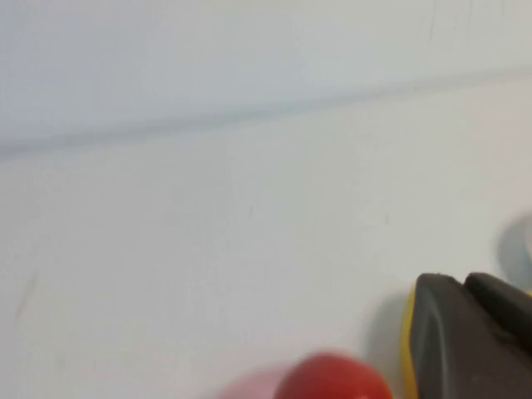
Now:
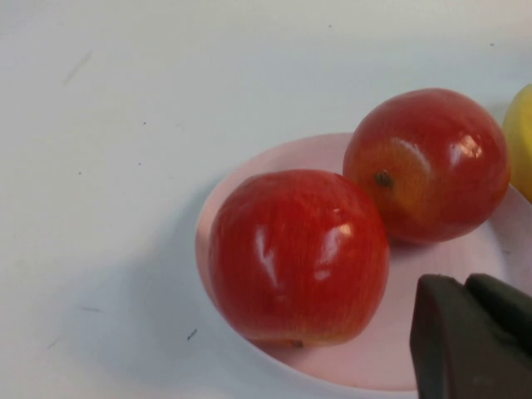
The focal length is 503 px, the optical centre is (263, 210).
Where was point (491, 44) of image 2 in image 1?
[386, 212]
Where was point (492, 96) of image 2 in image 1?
[391, 273]
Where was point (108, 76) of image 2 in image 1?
[58, 295]
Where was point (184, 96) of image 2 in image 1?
[130, 310]
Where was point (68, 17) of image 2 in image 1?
[12, 224]
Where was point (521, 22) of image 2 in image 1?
[408, 181]
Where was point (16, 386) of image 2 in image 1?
out of view
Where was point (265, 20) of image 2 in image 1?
[194, 206]
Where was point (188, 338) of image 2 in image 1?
out of view
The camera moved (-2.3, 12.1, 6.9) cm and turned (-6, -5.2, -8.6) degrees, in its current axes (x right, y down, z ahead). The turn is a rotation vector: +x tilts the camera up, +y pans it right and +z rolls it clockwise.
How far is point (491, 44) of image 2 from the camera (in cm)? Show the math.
In image 1: (386, 212)
Lens distortion: small
Corrected for the turn = (386, 212) rotated by (6, 5.2, 8.6) degrees = (438, 181)
Shift in y = 181 − 44 = 137 px
Pixels from centre = 181 − 210 = -29 px
Depth = (focal length × move down − pixels from centre × move ahead) ÷ shift = (503 × 12.1 − (-29) × 6.9) ÷ 137 = (6086.3 − (-200.1)) ÷ 137 = 6286.4 ÷ 137 = 45.9 cm
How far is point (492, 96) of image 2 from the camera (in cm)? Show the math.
In image 1: (391, 273)
Lens distortion: small
Corrected for the turn = (391, 273) rotated by (6, 5.2, 8.6) degrees = (432, 243)
Shift in y = 243 − 96 = 147 px
Pixels from centre = 243 − 210 = 33 px
Depth = (focal length × move down − pixels from centre × move ahead) ÷ shift = (503 × 12.1 − 33 × 6.9) ÷ 147 = (6086.3 − 227.7) ÷ 147 = 5858.6 ÷ 147 = 39.9 cm
